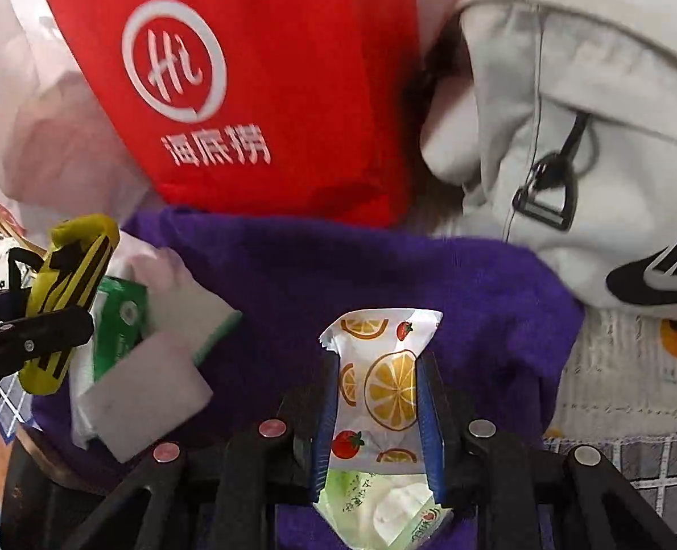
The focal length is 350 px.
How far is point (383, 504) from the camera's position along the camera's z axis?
0.421ft

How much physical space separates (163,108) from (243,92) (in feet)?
0.231

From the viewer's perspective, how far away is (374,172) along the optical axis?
19.4cm

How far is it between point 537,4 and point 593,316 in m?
0.183

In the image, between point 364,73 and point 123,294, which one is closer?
point 364,73

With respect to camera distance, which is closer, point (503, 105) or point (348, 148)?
point (503, 105)

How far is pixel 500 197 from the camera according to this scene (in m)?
0.171

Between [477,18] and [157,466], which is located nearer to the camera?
[157,466]

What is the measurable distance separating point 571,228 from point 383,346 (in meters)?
0.114

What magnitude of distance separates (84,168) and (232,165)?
6.77 inches

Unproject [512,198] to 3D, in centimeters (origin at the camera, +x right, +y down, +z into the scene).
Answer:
(9.0, -4.0, 16.5)

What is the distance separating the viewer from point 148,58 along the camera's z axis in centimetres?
15.9

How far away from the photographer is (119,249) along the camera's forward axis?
8.91 inches

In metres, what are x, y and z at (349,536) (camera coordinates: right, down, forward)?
(0.001, 0.115, 0.123)

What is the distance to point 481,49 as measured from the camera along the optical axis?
0.127 meters

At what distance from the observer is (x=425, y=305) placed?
0.660ft

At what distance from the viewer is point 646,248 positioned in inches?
4.87
